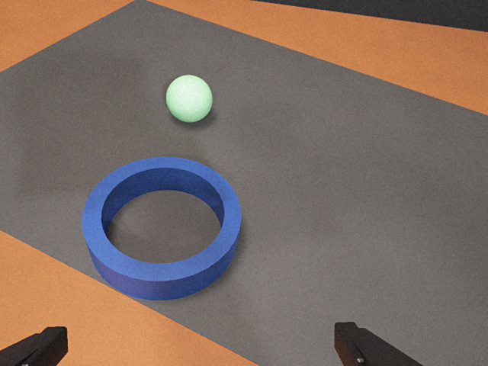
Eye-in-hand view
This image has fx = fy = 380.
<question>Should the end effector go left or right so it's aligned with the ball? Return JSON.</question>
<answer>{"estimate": "left"}</answer>
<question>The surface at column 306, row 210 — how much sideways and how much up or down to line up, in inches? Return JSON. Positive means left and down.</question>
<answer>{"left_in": -2.5, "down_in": -0.3}</answer>
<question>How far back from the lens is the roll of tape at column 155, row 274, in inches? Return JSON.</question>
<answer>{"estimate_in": 8.2}</answer>
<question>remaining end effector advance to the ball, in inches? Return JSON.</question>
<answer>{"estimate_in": 8.4}</answer>
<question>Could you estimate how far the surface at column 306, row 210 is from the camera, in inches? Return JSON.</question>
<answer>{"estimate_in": 11.2}</answer>
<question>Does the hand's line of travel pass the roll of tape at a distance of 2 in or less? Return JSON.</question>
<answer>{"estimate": true}</answer>
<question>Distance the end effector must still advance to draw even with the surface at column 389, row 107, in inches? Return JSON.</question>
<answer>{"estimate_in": 11.6}</answer>
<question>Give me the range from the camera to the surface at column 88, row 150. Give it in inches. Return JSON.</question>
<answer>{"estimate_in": 11.8}</answer>
